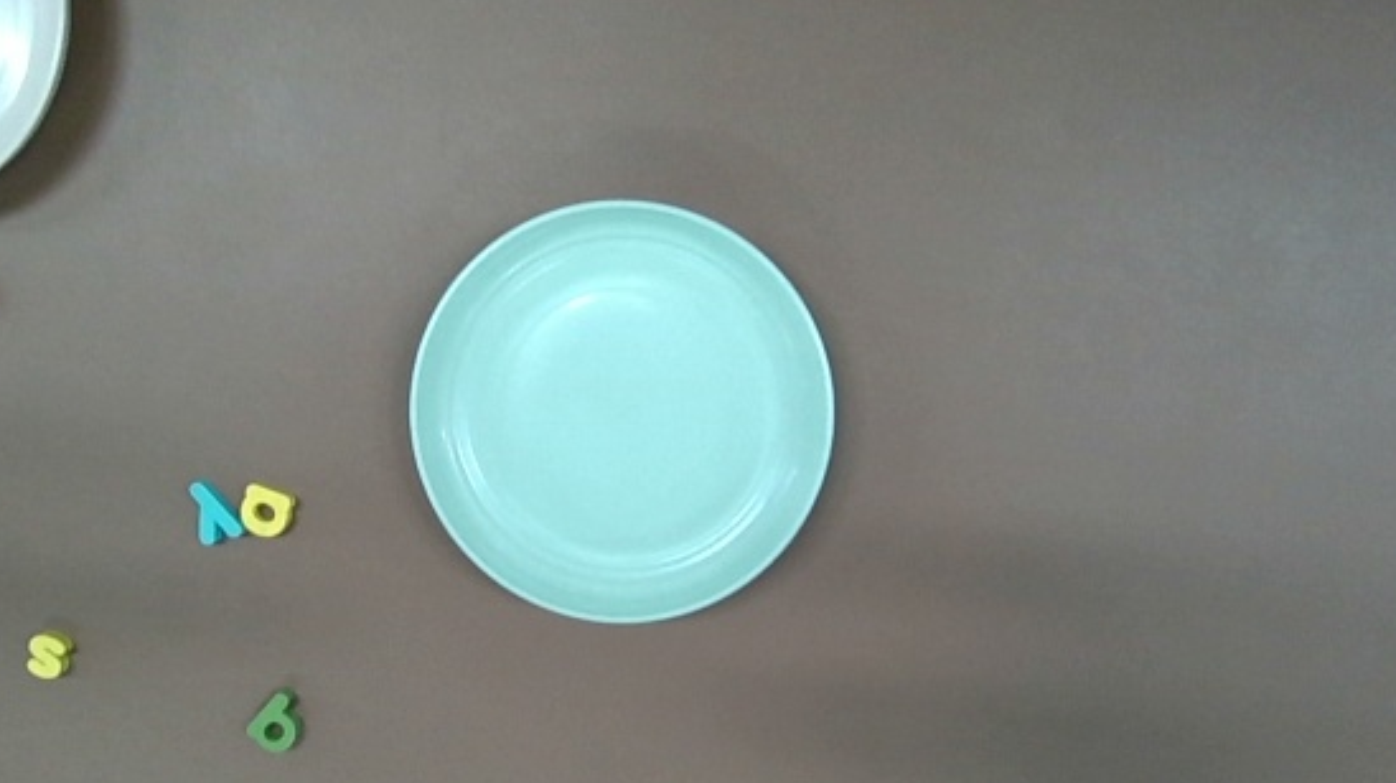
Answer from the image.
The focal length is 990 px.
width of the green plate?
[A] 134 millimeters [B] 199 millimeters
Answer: [B]
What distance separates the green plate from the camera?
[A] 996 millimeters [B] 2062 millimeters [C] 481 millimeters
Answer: [C]
